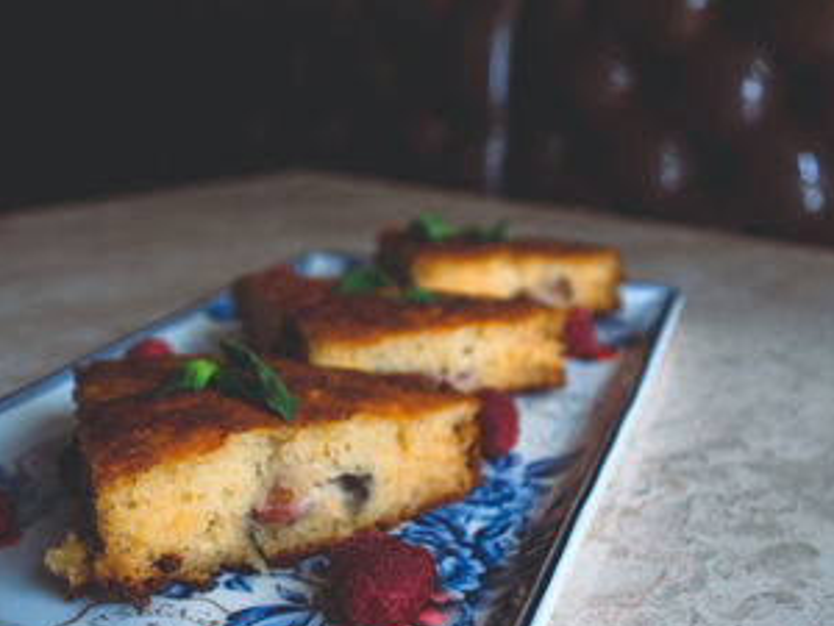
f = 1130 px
Q1. Which sits closer to the camera, the mint leaf sprig at [232, 379] or the rectangular white plate at [237, 621], in this frame?
A1. That's the rectangular white plate.

Q2. How far into the scene is the cake slice at [251, 468], counting from the camera?
A2. Roughly 25.2 cm.

